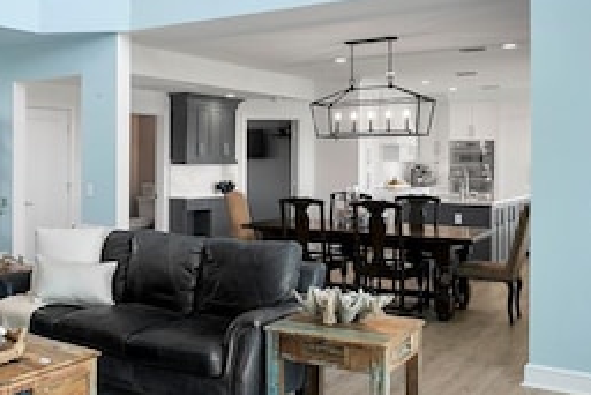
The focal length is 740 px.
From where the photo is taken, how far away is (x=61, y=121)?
26.4 ft

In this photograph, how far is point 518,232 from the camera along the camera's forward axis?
22.2 feet

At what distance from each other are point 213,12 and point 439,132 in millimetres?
7566

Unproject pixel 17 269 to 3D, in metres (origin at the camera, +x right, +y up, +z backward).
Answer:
(-2.02, -0.53, -5.11)

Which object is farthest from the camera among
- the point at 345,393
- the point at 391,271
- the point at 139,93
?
the point at 139,93

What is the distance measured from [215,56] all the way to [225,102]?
7.05 ft

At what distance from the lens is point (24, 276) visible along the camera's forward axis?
16.2 feet

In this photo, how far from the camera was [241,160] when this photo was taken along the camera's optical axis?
10684mm

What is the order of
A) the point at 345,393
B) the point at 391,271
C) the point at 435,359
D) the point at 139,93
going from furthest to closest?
1. the point at 139,93
2. the point at 391,271
3. the point at 435,359
4. the point at 345,393

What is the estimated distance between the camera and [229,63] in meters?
8.51

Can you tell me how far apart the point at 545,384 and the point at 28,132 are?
5.39 m

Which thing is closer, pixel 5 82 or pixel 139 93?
pixel 5 82

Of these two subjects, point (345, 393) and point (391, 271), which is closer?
point (345, 393)

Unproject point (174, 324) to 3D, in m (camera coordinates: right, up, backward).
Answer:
(-0.69, -0.71, -4.11)

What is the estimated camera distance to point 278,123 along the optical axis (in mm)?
11561

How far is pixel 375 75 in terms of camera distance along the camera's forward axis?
9881 mm

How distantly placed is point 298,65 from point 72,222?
3.43 m

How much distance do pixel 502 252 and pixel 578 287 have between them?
4659mm

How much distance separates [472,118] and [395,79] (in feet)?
9.12

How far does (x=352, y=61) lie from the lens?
27.3ft

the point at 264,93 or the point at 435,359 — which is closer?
the point at 435,359

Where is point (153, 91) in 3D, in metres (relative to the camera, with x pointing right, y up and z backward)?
(-1.77, 1.32, -8.96)

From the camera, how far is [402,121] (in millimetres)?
7116
